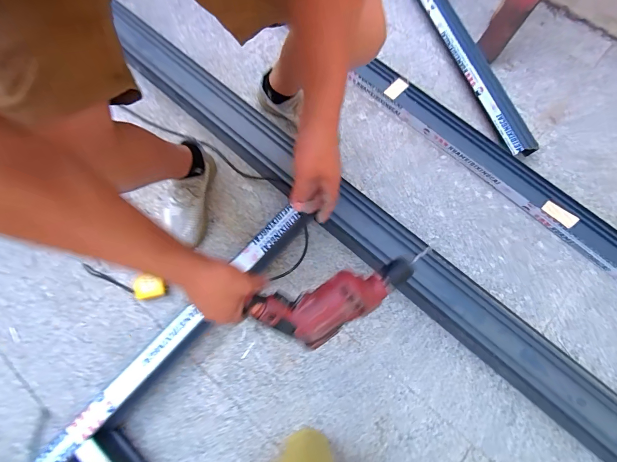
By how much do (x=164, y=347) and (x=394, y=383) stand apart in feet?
1.786

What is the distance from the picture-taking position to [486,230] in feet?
2.957

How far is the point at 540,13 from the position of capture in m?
1.174

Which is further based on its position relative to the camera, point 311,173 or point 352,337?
point 352,337

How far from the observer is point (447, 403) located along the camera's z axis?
30.17 inches

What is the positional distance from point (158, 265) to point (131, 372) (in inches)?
19.32

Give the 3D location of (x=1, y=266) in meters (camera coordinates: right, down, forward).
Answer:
(-0.823, 0.098, 0.881)

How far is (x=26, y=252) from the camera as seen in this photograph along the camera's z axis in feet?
2.903

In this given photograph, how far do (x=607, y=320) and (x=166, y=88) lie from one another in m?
1.375

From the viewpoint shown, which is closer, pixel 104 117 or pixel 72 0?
pixel 72 0

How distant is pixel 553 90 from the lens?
41.63 inches

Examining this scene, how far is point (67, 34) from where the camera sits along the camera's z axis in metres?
0.415

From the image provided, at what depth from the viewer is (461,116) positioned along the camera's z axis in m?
1.014

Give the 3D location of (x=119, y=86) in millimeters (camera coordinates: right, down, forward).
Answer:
(-270, -207, 478)

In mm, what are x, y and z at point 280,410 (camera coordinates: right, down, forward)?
(-65, 426, 759)

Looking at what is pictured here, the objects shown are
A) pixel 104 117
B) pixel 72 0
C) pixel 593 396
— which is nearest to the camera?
pixel 72 0

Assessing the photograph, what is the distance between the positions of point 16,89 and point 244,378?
680 mm

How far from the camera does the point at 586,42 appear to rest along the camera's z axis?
3.703 ft

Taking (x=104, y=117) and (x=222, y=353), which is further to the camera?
(x=222, y=353)

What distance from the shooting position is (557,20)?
1.147m

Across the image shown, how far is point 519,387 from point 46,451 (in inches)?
41.42

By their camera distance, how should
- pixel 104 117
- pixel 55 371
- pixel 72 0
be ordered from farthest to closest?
pixel 55 371 > pixel 104 117 > pixel 72 0

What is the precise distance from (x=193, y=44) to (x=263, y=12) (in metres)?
0.762
